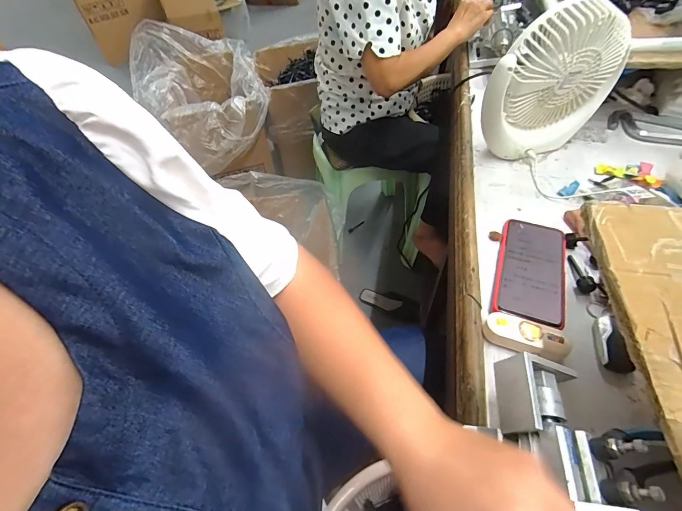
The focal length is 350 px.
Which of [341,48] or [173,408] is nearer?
[173,408]

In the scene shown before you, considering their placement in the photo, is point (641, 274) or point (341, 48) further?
point (341, 48)

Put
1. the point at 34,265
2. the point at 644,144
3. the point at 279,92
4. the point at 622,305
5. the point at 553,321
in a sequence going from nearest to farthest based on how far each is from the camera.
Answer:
the point at 34,265, the point at 622,305, the point at 553,321, the point at 644,144, the point at 279,92

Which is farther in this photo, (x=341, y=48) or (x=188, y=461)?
(x=341, y=48)

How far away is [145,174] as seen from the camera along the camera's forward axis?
0.683ft

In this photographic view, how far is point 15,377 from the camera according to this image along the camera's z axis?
15.2 cm

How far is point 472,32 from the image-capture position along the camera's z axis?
2.548 ft

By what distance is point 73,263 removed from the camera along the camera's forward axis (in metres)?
0.168

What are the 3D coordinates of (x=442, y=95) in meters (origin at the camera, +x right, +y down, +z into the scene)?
(0.316, -0.498, 1.104)

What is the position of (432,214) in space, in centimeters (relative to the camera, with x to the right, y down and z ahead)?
(25.0, -11.2, 97.1)

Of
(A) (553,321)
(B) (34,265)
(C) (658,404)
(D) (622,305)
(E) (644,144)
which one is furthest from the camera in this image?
(E) (644,144)

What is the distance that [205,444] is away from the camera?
19.8 cm

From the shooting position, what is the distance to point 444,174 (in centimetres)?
87.3

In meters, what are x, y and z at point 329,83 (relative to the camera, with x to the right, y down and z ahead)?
(-0.029, -0.430, 0.882)

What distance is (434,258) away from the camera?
1093mm

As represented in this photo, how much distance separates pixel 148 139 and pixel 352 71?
74.3 centimetres

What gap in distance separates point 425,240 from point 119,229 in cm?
98.6

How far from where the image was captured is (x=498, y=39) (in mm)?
730

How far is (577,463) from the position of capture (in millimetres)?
249

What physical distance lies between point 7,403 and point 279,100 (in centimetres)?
136.3

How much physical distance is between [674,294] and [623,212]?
0.090 m

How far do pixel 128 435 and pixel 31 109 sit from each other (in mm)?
169

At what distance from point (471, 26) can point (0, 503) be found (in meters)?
0.963
